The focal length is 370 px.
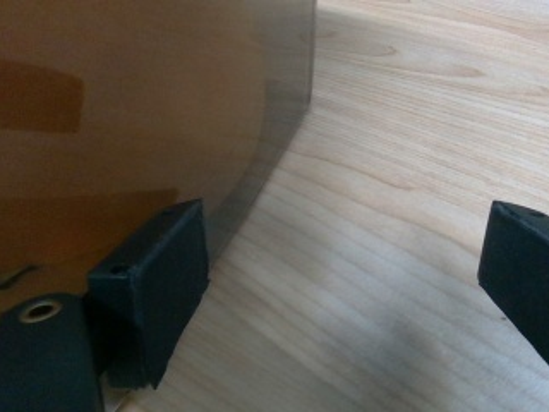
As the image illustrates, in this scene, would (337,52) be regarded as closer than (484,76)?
No

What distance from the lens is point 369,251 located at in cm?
13.7

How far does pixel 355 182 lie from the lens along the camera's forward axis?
158 mm

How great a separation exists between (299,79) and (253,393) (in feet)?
0.44

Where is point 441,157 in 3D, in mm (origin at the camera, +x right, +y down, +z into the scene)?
(75, -22, 161)

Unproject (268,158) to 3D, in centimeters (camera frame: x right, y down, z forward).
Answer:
(-0.2, -2.1, 17.0)

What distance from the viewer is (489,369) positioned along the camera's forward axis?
4.23 inches

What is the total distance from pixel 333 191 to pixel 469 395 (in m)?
0.09

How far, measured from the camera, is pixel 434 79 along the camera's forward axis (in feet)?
0.64

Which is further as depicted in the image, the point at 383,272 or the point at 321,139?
the point at 321,139

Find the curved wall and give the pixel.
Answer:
(115, 112)

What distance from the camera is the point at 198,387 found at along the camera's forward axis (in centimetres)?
11.7

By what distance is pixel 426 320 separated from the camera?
0.391 feet

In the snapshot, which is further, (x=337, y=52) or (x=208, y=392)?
(x=337, y=52)

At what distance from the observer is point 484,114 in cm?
17.4

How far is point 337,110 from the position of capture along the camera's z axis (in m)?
0.19

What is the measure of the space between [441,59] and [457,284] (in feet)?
0.46

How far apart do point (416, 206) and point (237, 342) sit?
3.36 inches
